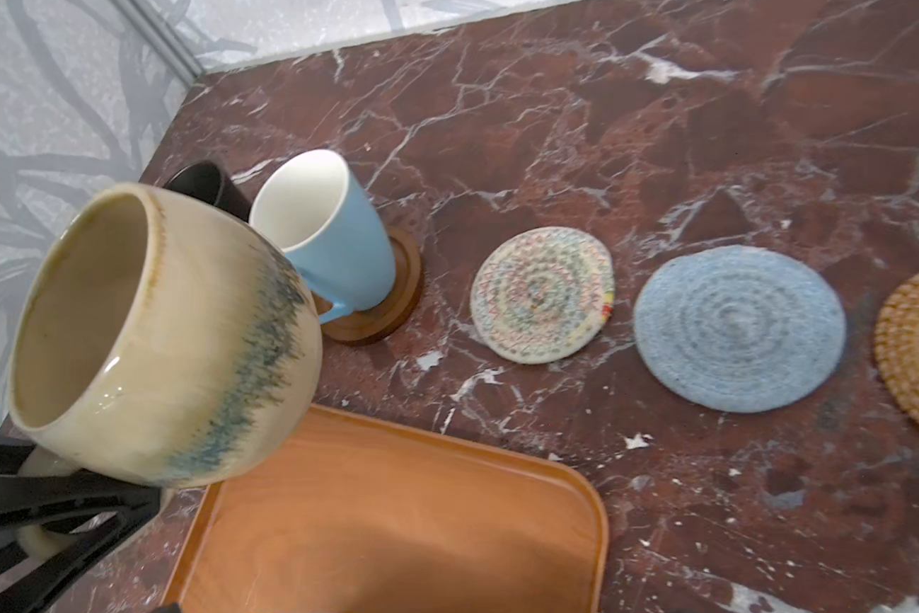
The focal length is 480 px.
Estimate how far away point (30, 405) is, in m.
0.168
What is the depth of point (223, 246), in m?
0.160
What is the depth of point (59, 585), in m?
0.171
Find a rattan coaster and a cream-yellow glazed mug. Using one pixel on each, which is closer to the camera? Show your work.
Rattan coaster: pixel (542, 289), depth: about 35.4 cm
Cream-yellow glazed mug: pixel (165, 348), depth: about 14.1 cm
Depths: 14.1 < 35.4
Closer: cream-yellow glazed mug
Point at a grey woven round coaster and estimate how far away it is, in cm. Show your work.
Location: (741, 325)
Opposite edges: (739, 246), (739, 412)
Apparent span = 412 - 246 = 166 px
Physical span: about 10.3 cm
Distance from the camera = focal length * physical span / apparent span = 480 * 10.3 / 166 = 29.8 cm
